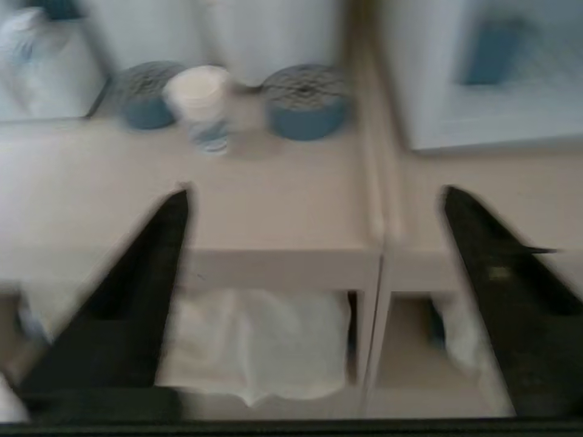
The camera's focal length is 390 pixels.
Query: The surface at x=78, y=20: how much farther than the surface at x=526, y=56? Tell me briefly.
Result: 108 mm, approximately.
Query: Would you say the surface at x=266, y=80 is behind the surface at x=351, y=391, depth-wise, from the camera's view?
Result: no
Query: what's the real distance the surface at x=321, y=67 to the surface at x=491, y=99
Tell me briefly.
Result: approx 236 mm
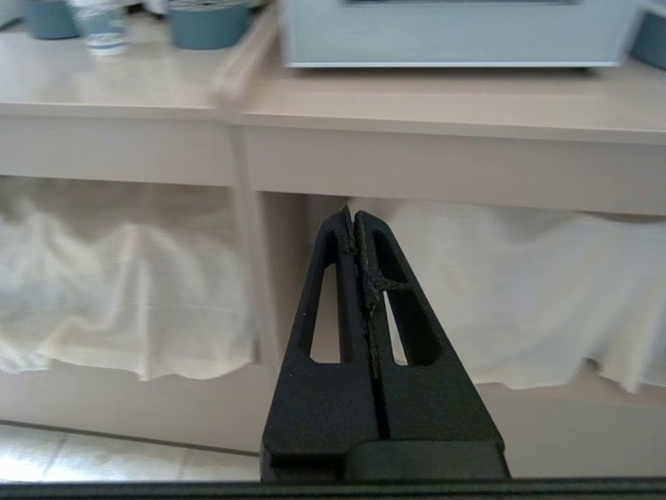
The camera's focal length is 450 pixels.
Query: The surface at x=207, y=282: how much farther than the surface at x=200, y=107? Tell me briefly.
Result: 316 mm, approximately.
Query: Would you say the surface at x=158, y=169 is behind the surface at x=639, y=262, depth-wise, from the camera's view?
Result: no
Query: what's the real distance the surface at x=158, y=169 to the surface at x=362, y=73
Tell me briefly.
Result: approx 271 mm
